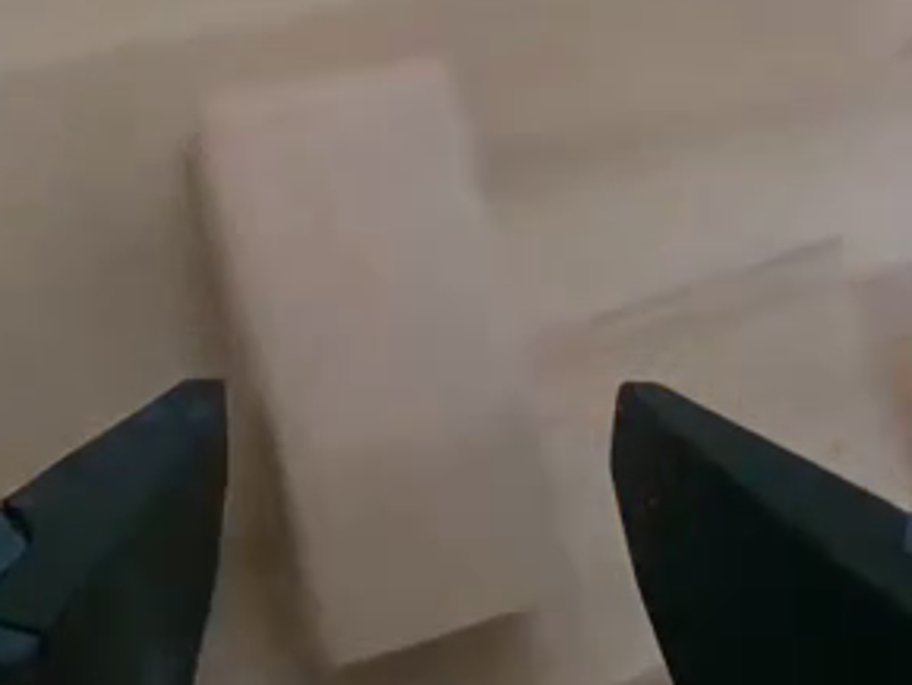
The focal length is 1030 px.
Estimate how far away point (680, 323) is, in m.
0.134
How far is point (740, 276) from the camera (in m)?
0.138
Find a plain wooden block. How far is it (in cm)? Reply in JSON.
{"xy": [332, 156], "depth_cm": 12.3}
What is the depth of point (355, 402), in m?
0.120
